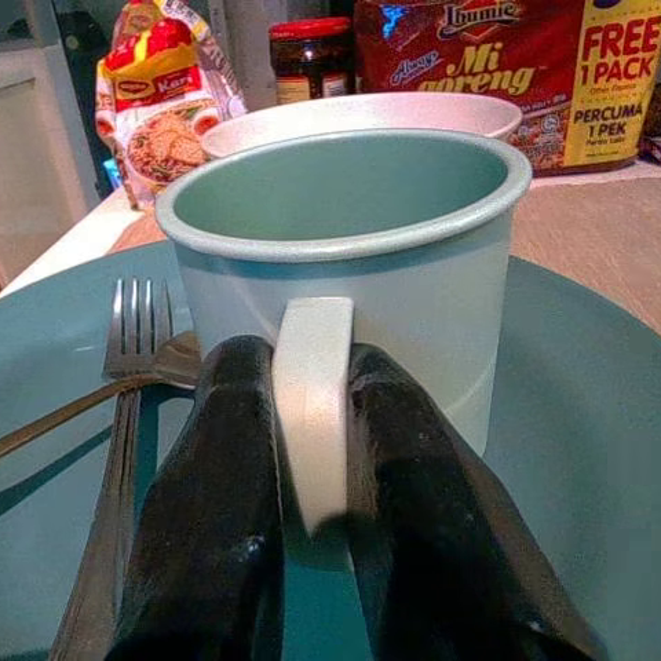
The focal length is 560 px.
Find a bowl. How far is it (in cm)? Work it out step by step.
Position in the image: (485, 116)
Edge pixels: (209, 131), (521, 111)
Apparent size = √((521 - 209)² + (131 - 111)²) = 313 px
Actual size ≈ 15.9 cm
Distance from the camera = focal length · actual size / apparent size = 560 · 15.9 / 313 = 28.4 cm
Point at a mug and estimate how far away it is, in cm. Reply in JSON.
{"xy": [375, 205], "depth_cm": 17.0}
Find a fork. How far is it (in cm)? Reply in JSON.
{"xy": [139, 327], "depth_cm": 22.2}
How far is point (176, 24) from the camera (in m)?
0.371
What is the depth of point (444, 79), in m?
0.347
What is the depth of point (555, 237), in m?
0.277
